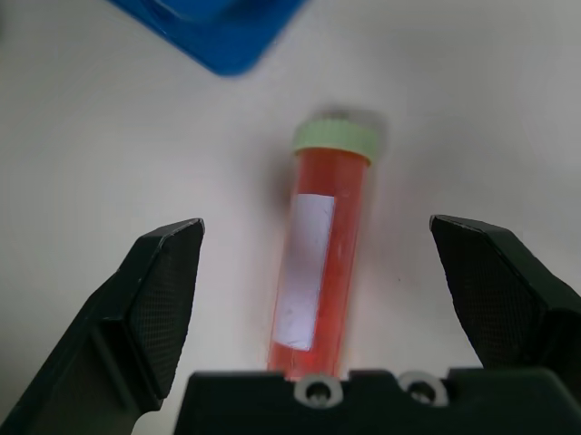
Operator: So how far away from us is pixel (308, 333) in this picture?
(A) 6.4 cm
(B) 12.8 cm
(C) 25.7 cm
Robot: (B) 12.8 cm
Operator: Distance from camera to pixel (260, 27) minus distance to pixel (479, 345): what is it?
(A) 7.7 cm
(B) 3.8 cm
Robot: (A) 7.7 cm
Operator: Between pixel (260, 27) and pixel (479, 345), what's the distance?
(A) 70.1 cm
(B) 14.6 cm
(C) 32.0 cm
(D) 6.6 cm
Robot: (B) 14.6 cm
Operator: Depth reading at pixel (359, 270)?
(A) 14.8 cm
(B) 27.7 cm
(C) 51.8 cm
Robot: (A) 14.8 cm
Operator: Which is the more distant of pixel (131, 330) and pixel (337, 32)?
(A) pixel (131, 330)
(B) pixel (337, 32)
Robot: (B) pixel (337, 32)
Operator: What distance separates pixel (309, 304) from the camera?
(A) 42.0 cm
(B) 23.2 cm
(C) 76.0 cm
(D) 12.8 cm
Robot: (D) 12.8 cm
